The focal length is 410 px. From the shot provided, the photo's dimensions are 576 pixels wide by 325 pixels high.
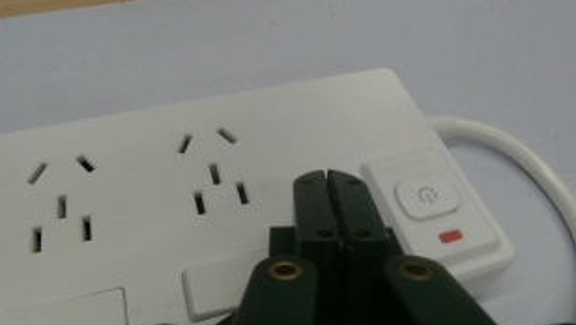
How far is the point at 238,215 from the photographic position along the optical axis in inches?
4.55

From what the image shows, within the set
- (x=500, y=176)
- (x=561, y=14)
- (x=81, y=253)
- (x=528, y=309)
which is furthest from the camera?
(x=561, y=14)

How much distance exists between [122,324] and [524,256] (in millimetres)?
130

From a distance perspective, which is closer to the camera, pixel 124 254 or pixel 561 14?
pixel 124 254

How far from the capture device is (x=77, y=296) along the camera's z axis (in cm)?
9.8

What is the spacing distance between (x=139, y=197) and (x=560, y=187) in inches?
5.89

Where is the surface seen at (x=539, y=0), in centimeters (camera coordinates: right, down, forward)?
(14.9, -9.6, 24.6)

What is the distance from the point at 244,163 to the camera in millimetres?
128

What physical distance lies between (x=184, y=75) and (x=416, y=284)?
15.2 cm

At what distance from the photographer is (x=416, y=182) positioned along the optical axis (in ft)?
0.405

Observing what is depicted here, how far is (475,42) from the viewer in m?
0.218

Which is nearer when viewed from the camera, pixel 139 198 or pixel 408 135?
pixel 139 198

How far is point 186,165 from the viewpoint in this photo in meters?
0.126

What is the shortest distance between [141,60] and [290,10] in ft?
0.280

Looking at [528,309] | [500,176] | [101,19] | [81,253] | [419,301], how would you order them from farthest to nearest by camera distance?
1. [101,19]
2. [500,176]
3. [528,309]
4. [81,253]
5. [419,301]

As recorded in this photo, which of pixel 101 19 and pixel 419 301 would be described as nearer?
pixel 419 301

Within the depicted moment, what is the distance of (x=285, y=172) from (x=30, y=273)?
7.4 cm

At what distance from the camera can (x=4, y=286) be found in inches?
3.89

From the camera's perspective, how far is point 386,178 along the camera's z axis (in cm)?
12.5

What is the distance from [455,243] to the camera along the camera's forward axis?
11.2 centimetres

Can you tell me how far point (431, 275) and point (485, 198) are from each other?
0.096m

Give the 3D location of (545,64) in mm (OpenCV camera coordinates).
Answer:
(130, -50, 209)

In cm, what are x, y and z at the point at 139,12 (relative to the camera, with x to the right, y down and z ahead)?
(-7.9, -8.0, 21.8)
